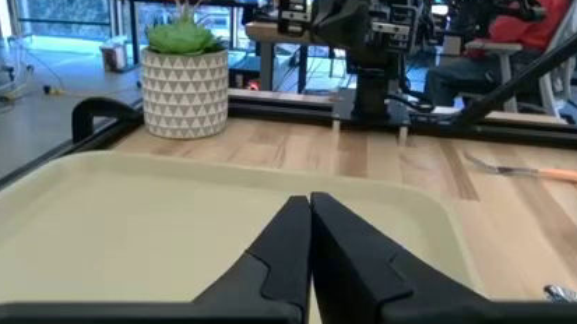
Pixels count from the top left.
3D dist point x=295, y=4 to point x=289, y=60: 211.8 cm
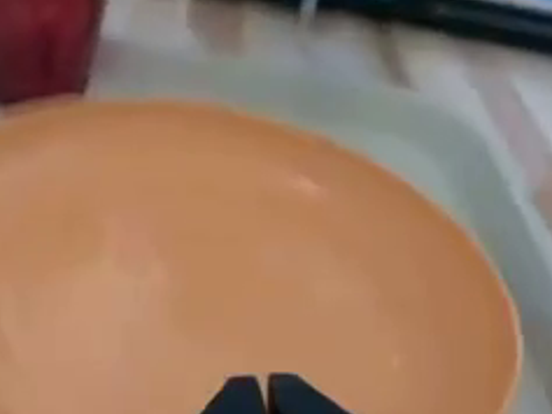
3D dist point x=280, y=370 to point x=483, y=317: 8.7 cm
